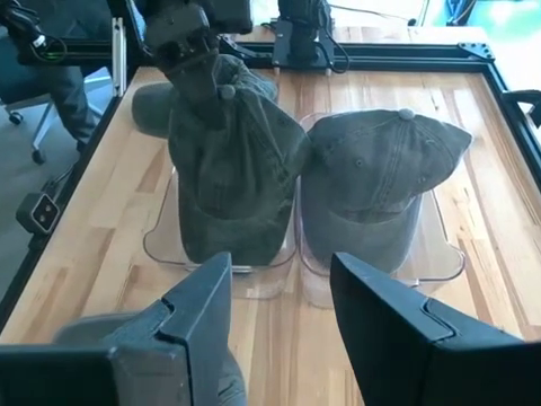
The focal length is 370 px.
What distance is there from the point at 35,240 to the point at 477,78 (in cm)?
86.6

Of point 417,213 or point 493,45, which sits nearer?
point 417,213

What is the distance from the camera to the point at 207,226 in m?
0.431

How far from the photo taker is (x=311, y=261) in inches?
19.47

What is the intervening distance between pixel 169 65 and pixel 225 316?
12.38 inches

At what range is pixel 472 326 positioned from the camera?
0.064 metres

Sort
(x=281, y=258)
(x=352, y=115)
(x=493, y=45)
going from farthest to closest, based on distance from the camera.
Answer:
(x=493, y=45) > (x=281, y=258) > (x=352, y=115)

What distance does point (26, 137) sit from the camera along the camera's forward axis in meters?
1.983

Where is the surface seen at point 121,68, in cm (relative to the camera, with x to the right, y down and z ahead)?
(-31.3, -28.2, 74.0)

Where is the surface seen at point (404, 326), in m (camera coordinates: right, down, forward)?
(0.024, 0.022, 0.066)

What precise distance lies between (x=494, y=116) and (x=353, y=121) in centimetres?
43.1

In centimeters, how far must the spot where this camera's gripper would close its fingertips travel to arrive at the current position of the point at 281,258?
39.6

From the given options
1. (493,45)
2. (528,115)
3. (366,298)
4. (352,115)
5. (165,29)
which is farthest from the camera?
(493,45)

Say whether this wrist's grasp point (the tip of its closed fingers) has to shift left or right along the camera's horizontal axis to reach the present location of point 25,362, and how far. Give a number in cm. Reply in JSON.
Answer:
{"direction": "left", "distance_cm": 2.8}

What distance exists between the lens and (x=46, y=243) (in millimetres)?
516

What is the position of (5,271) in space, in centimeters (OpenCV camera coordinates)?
(-111.1, 28.6, 144.8)

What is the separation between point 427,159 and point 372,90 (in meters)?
0.394

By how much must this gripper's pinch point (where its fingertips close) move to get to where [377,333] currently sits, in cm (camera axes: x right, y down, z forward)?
(1.7, 0.9, -3.3)

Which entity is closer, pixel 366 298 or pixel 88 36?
pixel 366 298

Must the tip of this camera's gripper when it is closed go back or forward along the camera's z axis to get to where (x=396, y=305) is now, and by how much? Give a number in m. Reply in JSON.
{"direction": "back", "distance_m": 0.038}

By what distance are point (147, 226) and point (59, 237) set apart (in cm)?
13.2

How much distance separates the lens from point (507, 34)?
2.749 meters

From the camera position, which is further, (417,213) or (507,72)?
(507,72)

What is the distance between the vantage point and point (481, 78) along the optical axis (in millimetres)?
761

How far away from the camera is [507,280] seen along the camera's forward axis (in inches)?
18.95

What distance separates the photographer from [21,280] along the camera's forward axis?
0.480m

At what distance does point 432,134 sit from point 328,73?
439 millimetres
